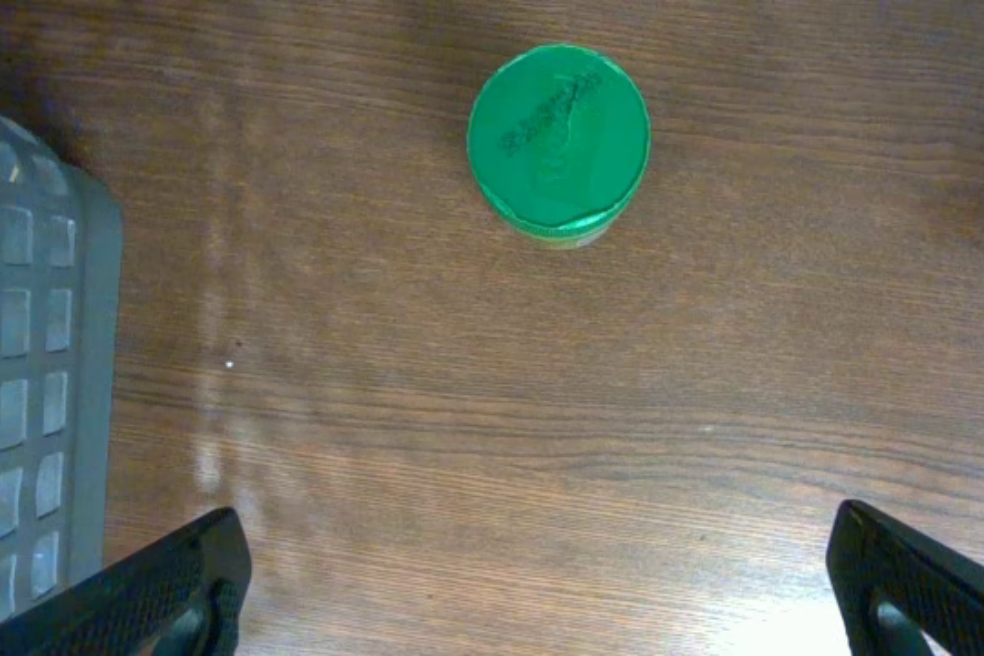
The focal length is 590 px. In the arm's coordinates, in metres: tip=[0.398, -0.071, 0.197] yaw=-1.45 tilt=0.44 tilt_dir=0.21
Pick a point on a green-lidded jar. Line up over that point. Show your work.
Green-lidded jar: pixel (560, 124)
Spot straight below the gripper: (556, 389)
Error right in the picture ≈ 0.002 m
Error up in the picture ≈ 0.105 m
Picture right, in the arm's axes = (cos(yaw), sin(yaw)) = (cos(-1.45), sin(-1.45)) = (0.121, -0.993)
Picture up, in the arm's axes = (-sin(yaw), cos(yaw)) = (0.993, 0.121)
Move = error right × picture right + error up × picture up = 0.002 × (0.121, -0.993) + 0.105 × (0.993, 0.121) = (0.105, 0.011) m
Target = tip + move = (0.398, -0.071) + (0.105, 0.011) = (0.503, -0.060) m
Distance to move = √(0.105² + 0.011²) = 0.106 m
Lined up before the move (within 0.02 m)? 0.106 ≥ 0.02, so no
